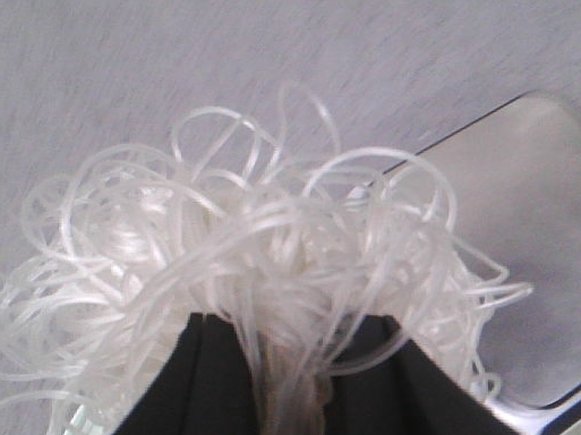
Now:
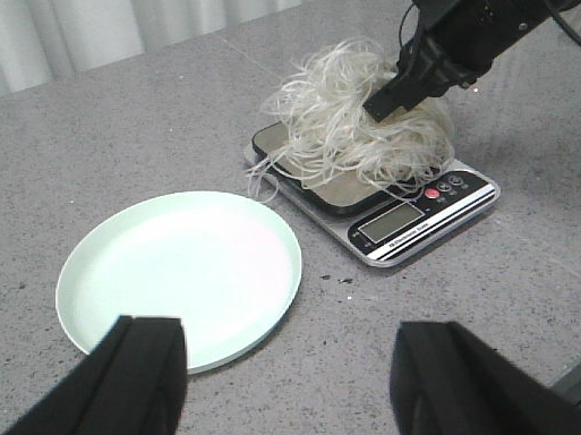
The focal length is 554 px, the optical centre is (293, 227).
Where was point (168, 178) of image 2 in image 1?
hidden
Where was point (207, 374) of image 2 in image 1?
out of view
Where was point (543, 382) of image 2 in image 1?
out of view
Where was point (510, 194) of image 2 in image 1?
out of view
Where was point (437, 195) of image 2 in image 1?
out of view
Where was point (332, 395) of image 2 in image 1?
out of view
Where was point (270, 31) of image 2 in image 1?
out of view
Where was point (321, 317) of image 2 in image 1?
out of view
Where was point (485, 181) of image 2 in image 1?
out of view
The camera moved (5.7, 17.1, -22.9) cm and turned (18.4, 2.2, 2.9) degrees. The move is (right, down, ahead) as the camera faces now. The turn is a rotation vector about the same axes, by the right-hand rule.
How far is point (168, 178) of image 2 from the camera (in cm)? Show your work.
Same point in image 1: hidden, so can't triangulate
Depth ~ 54.3 cm
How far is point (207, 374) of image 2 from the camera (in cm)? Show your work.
Same point in image 1: out of view, so can't triangulate
Depth ~ 37.5 cm
